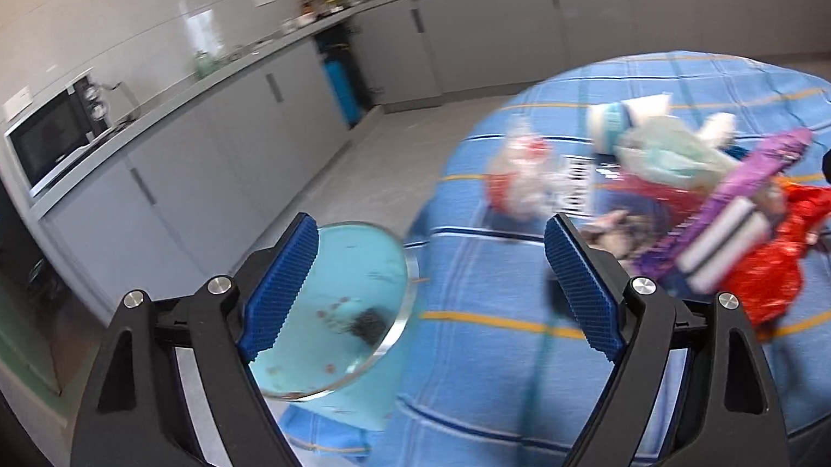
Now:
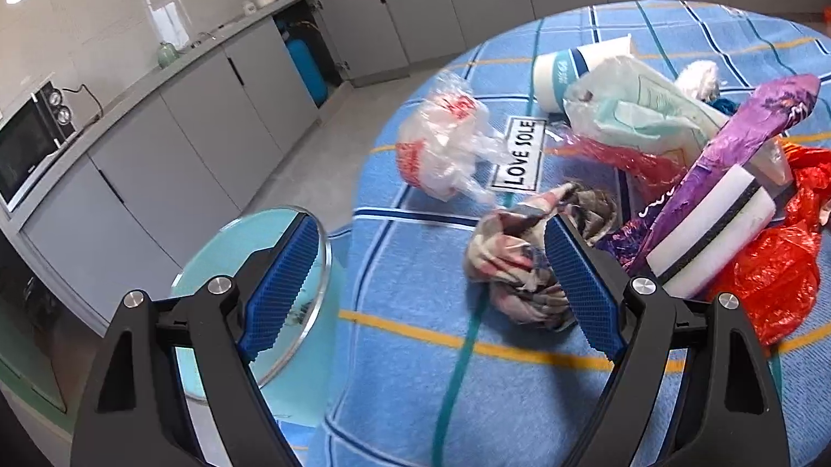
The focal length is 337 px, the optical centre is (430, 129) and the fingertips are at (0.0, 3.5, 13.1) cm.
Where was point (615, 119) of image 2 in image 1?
[657, 163]
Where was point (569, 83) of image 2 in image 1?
[618, 132]
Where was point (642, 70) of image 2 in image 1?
[676, 126]
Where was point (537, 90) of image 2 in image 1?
[590, 134]
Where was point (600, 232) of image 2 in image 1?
[643, 247]
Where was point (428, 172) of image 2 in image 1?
[515, 199]
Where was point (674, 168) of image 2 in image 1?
[697, 200]
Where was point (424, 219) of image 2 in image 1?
[504, 236]
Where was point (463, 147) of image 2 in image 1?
[539, 180]
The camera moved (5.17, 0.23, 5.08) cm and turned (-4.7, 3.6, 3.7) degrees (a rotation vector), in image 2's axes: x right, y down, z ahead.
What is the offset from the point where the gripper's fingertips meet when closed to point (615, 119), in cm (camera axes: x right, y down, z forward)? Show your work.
Same point in image 1: (657, 163)
Lens distortion: too large to triangulate
Depth ≈ 15.5 cm
Right of the camera ≈ 9.6 cm
Down from the camera ≈ -0.5 cm
Offset = (right, down, depth) - fingertips = (9.6, -0.5, 15.5) - (0.0, 3.5, 13.1) = (9.6, -4.0, 2.4) cm
If I closed now, would that point be between the fingertips? no
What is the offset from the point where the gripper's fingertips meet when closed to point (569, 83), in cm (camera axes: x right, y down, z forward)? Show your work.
Same point in image 1: (618, 132)
Lens distortion: too large to triangulate
Depth ≈ 24.5 cm
Right of the camera ≈ 10.8 cm
Down from the camera ≈ -3.6 cm
Offset = (right, down, depth) - fingertips = (10.8, -3.6, 24.5) - (0.0, 3.5, 13.1) = (10.8, -7.1, 11.4) cm
If I closed now, would that point be between the fingertips? no
